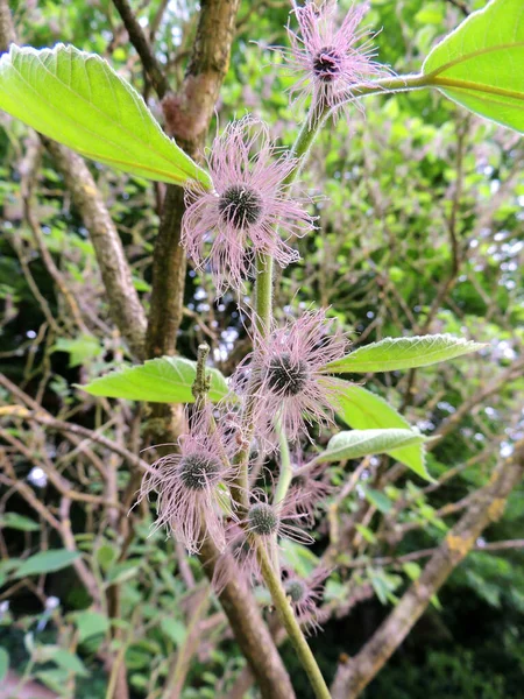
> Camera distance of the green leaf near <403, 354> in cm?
18 cm.
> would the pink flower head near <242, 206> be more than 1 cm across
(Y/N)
Y.
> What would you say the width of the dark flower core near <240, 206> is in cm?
1 cm.
